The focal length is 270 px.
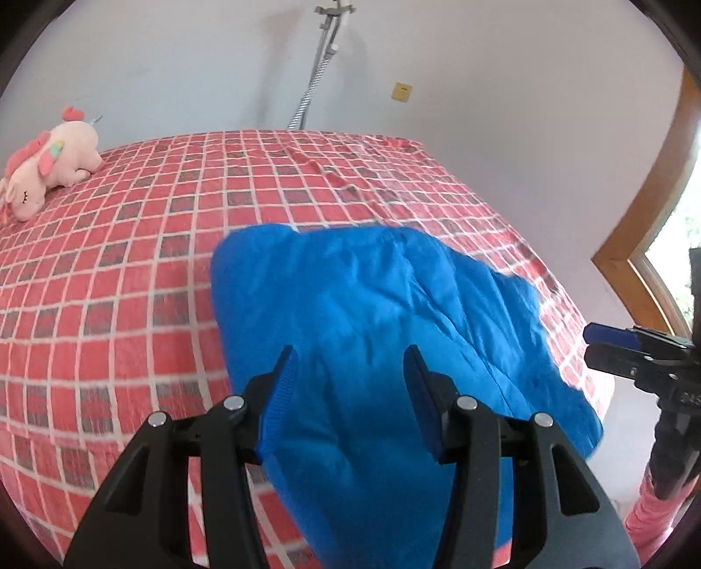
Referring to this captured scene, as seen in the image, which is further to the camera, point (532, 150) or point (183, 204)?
point (532, 150)

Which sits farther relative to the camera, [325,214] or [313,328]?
[325,214]

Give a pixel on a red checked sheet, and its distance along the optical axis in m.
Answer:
(131, 272), 0.239 m

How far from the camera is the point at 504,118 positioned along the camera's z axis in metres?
1.015

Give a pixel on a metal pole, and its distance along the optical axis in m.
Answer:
[316, 70], 0.717 m

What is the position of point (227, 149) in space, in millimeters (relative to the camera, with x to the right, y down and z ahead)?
(-282, -310, 503)

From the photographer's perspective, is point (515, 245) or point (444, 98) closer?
point (515, 245)

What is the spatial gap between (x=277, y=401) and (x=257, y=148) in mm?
607

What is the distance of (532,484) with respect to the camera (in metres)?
0.044

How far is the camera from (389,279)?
7.85 inches

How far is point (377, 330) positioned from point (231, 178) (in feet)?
1.314

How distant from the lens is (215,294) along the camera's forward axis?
20.6cm

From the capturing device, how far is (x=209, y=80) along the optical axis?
2.288 feet

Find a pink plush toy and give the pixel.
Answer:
[47,161]

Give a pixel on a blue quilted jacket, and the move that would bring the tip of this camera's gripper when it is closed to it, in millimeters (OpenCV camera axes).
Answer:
(373, 315), offset (14, -16, 51)

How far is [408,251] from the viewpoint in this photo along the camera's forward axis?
8.68 inches

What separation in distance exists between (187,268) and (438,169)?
740 mm

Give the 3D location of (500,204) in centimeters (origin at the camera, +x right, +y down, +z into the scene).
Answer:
(76.7, -43.0, 119.4)

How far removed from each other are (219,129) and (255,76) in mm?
266

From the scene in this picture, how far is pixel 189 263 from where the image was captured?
0.273m

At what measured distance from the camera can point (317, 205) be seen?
1.376 ft
